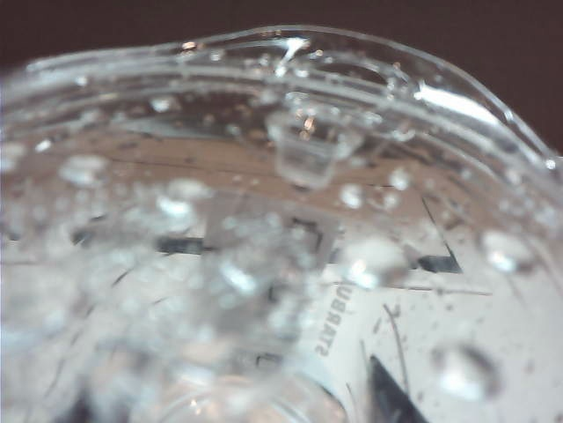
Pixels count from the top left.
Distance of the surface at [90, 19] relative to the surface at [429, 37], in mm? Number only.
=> 236
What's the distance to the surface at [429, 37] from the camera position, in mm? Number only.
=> 286
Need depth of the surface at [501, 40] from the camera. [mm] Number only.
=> 288
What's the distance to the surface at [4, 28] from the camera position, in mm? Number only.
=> 275
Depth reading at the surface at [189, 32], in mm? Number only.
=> 281
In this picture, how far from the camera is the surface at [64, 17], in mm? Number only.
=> 272
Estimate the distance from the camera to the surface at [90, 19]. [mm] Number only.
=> 274
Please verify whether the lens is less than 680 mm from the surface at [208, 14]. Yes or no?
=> yes
